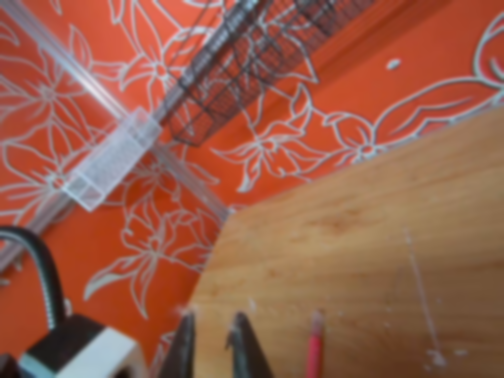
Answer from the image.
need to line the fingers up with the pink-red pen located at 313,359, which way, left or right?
Right.

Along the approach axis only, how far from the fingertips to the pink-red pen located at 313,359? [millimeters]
147 millimeters.

